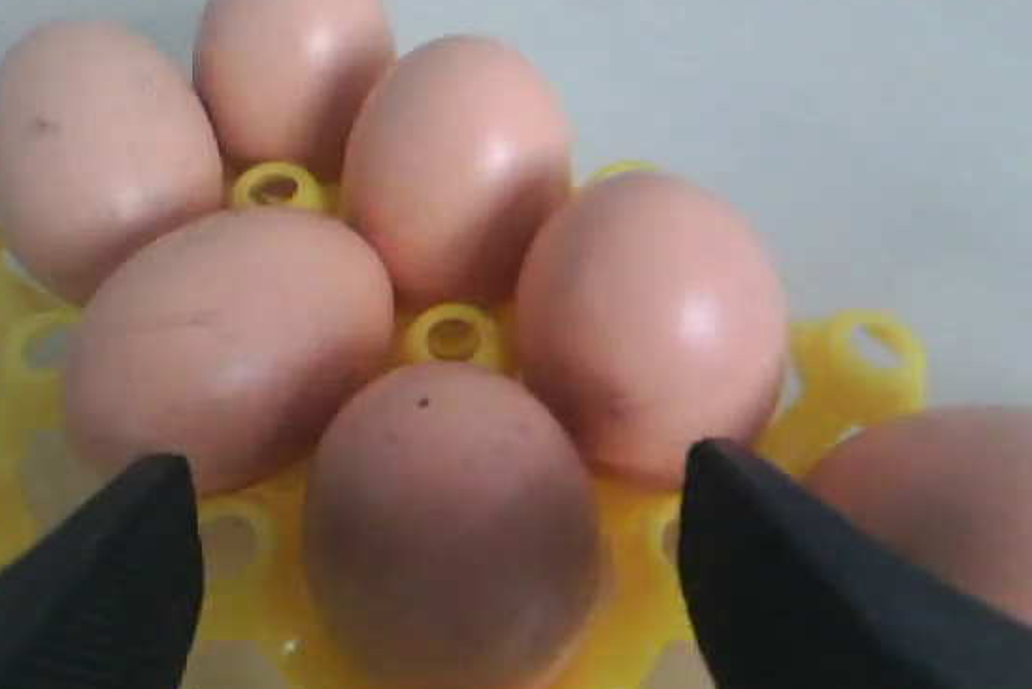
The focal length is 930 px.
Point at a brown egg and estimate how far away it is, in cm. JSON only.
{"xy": [448, 529], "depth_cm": 11.3}
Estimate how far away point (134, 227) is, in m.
0.163
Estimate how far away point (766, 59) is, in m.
0.258
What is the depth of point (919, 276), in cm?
21.4
